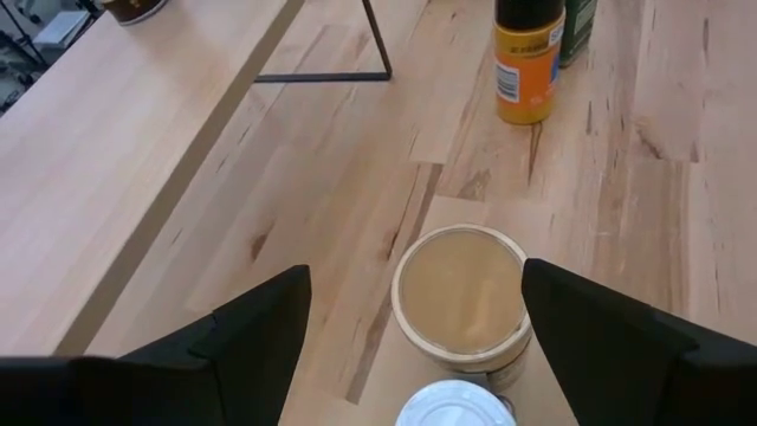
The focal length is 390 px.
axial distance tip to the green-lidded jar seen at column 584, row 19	26 cm.
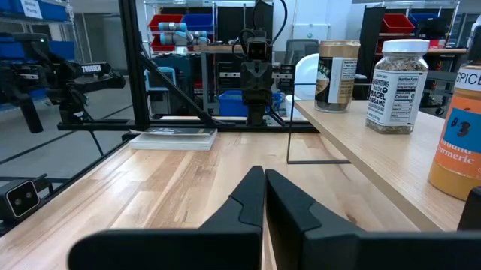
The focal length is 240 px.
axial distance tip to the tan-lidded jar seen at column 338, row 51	29 cm.
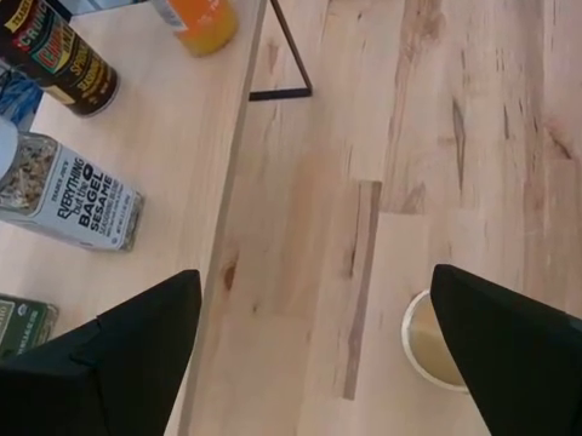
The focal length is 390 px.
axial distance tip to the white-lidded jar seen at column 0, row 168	7 cm.
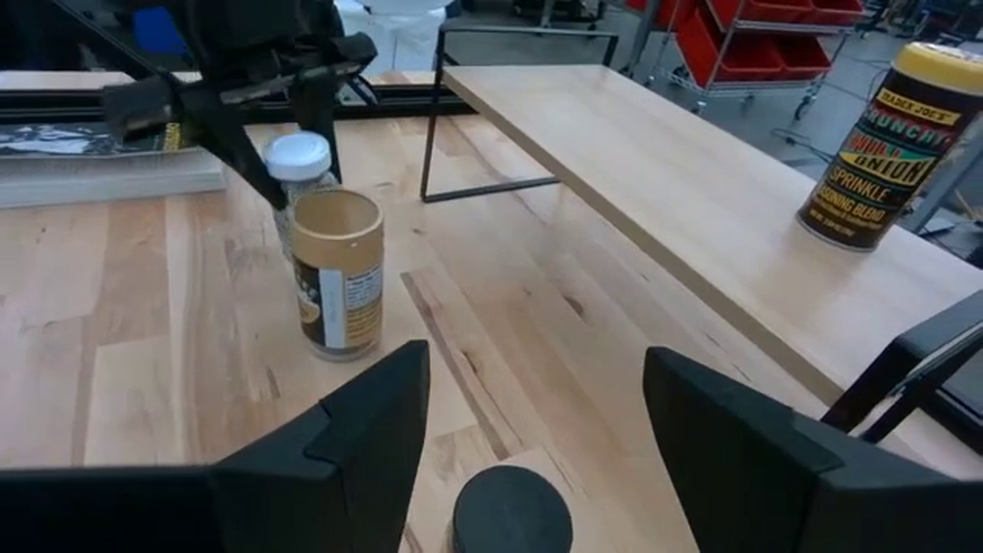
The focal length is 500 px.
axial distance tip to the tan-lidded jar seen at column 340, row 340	21 cm.
